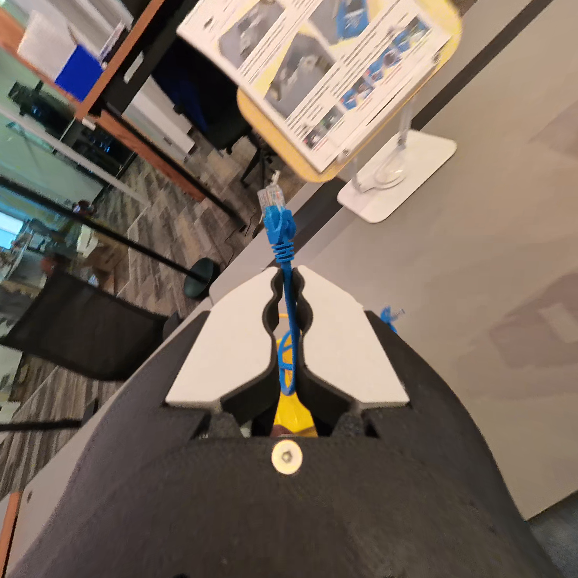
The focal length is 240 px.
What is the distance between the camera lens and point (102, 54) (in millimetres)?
1158

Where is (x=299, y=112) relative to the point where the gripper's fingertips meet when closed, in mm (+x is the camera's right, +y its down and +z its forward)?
(19, -302, 287)

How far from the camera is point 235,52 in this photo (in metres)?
0.428

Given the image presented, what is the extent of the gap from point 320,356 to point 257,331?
0.024m

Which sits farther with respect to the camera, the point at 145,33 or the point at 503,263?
the point at 145,33

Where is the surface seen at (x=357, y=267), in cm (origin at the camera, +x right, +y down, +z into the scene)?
(14.9, -4.8, 52.8)

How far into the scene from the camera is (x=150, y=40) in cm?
119.2

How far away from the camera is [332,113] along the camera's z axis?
426mm

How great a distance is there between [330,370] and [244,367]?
0.026m

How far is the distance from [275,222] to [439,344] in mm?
384

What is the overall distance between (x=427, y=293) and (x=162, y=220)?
3.531m

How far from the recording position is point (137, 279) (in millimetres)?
2962

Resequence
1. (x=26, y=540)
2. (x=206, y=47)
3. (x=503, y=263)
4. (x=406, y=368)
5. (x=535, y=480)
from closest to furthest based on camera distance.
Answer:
(x=406, y=368) < (x=535, y=480) < (x=503, y=263) < (x=206, y=47) < (x=26, y=540)

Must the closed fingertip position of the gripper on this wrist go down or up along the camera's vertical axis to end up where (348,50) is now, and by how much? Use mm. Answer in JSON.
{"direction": "up", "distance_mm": 390}

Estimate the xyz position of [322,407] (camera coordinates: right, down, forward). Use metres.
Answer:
(0.010, 0.034, 0.070)

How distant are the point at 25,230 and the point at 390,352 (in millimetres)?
7166

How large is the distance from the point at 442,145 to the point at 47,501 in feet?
5.532

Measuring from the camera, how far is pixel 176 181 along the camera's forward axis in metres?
2.514

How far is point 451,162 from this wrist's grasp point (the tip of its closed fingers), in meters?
0.545

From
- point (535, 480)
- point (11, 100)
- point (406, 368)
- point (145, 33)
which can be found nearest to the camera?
point (406, 368)

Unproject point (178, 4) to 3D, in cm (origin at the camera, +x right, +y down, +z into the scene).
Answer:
(-53.2, -137.1, 116.8)

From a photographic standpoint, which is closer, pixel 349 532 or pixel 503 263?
pixel 349 532

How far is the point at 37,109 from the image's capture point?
4.194 meters

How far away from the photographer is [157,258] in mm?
1773

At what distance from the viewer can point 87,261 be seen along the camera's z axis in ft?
10.993

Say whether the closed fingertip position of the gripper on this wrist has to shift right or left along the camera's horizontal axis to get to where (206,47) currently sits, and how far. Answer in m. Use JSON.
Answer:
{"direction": "left", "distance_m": 0.152}

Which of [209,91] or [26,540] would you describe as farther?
[209,91]
